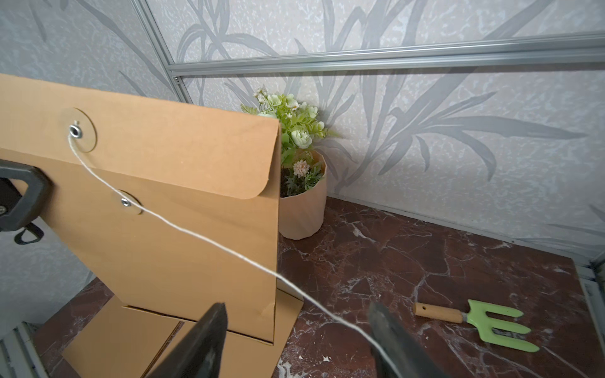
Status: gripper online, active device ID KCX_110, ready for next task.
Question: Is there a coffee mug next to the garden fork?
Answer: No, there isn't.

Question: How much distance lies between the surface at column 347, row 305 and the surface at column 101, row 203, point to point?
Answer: 46.4 cm

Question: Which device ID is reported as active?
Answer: The active device ID is KCX_110.

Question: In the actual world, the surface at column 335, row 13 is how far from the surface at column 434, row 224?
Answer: It comes to 53.6 cm.

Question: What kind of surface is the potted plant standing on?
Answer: A dark reddish-brown, marble-patterned surface

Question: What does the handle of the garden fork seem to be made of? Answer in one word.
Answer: Wood

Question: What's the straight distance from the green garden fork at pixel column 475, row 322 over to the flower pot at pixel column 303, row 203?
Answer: Estimated: 39.3 cm.

